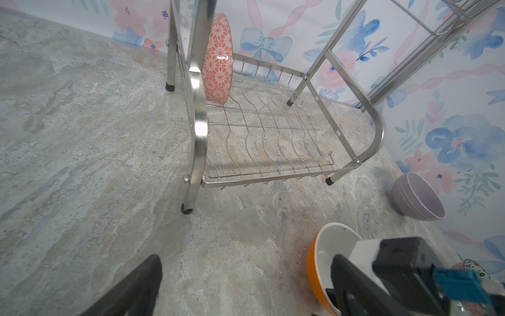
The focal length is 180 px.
Query: How far ahead of the fingertips, along the gripper's axis, is the orange bowl at [335, 239]?
a: 142 mm b: 67 mm c: 303 mm d: 646 mm
Result: a
Query: How far ahead of the fingertips, along the gripper's axis, is the dish rack at [260, 123]?
a: 509 mm b: 338 mm
Result: b
Query: How far ahead of the fingertips, along the gripper's axis, is the pink-patterned bowl at [218, 63]?
a: 198 mm b: 727 mm c: 471 mm d: 306 mm
Result: a
Query: Camera frame question: should the TCP go up or down to point at the pink-patterned bowl at [218, 63]?
a: up b: down
Result: a
Query: Gripper aimed at the dish rack at [260, 123], within 20 mm?
a: Yes b: No
Result: b
Query: From the wrist camera, does the pink-patterned bowl at [218, 63] show up left or right of the gripper?
a: right b: left
Result: b
Query: Determine whether the orange bowl at [335, 239] is positioned to the right of the gripper in the frame.
a: No b: Yes
Result: b
